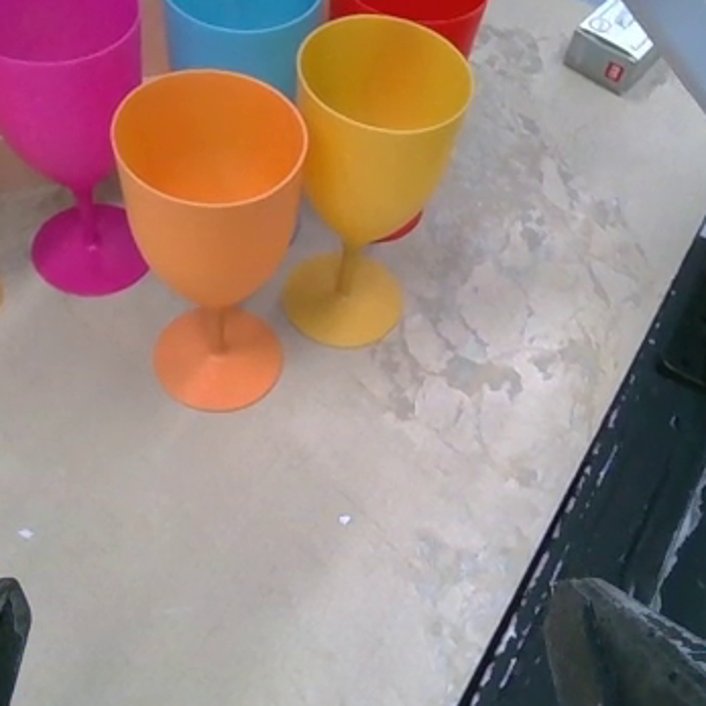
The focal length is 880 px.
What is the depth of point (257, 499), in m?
0.471
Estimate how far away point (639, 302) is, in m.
0.572
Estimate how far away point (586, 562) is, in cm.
47.0
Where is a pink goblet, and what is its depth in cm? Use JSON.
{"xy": [47, 9], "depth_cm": 43.1}
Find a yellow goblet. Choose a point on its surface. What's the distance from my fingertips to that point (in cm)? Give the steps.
Where the fingertips would meet: at (304, 598), depth ≈ 14.8 cm
Yellow goblet: at (383, 74), depth ≈ 43.8 cm
Ahead = object depth - fingertip depth = 43.8 - 14.8 = 29.0 cm
Right of the fingertips ≈ 2.4 cm
Down from the fingertips ≈ -21.4 cm
Straight-line distance = sqrt(ahead^2 + right^2 + down^2) = sqrt(29.0^2 + 2.4^2 + (-21.4)^2) = 36.1 cm
